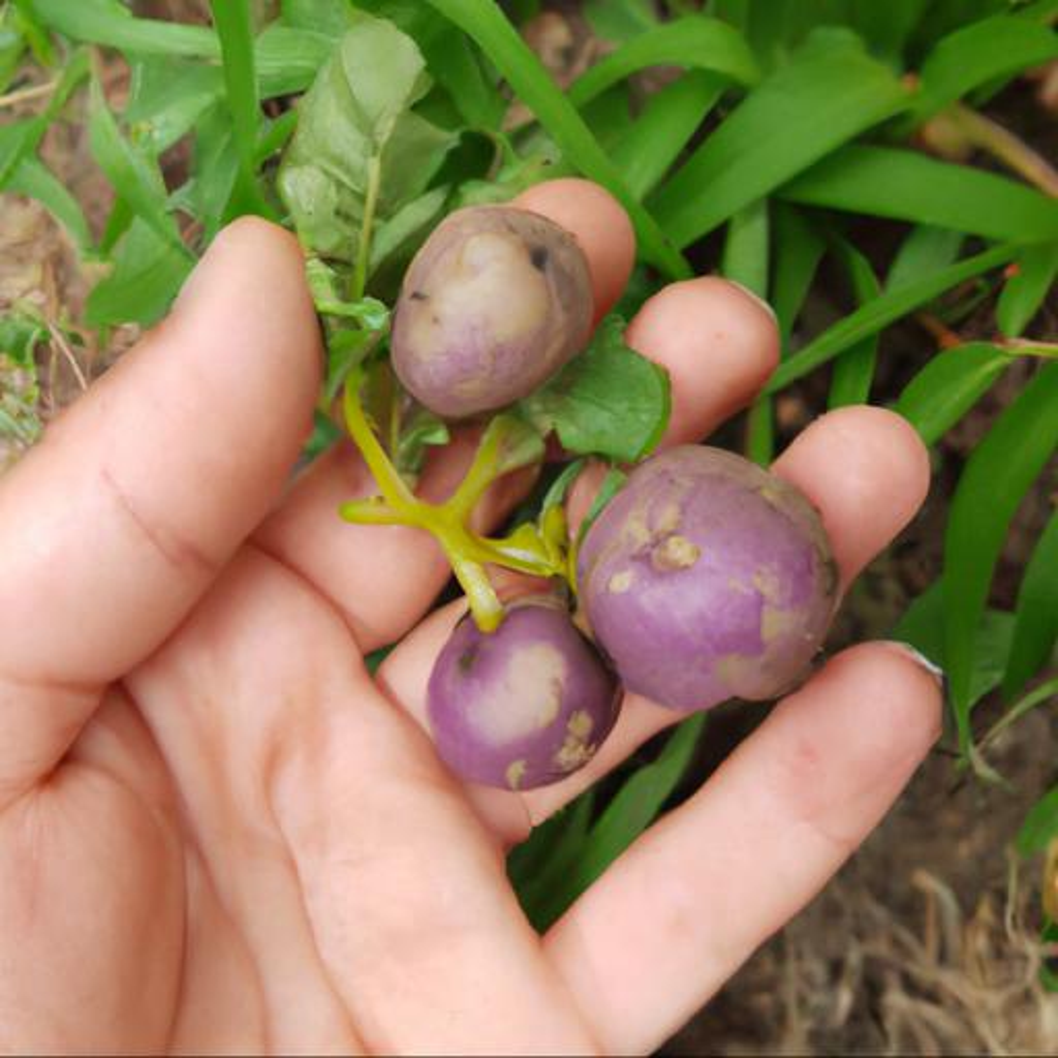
is the purple potato seen at column 707, row 579 thinner than 0.5 inches across
Write 1 for yes and 0 for no.
=> 0
Tell me the distance from the viewpoint to the green stem seen at column 457, row 507. Use a full sentence.
=> From the viewpoint of this photo, the green stem seen at column 457, row 507 is 9.5 inches away.
Length of the green stem seen at column 457, row 507? Use a full sentence.
=> In the real world, the longest dimension of the green stem seen at column 457, row 507 is about 1.2 inches.
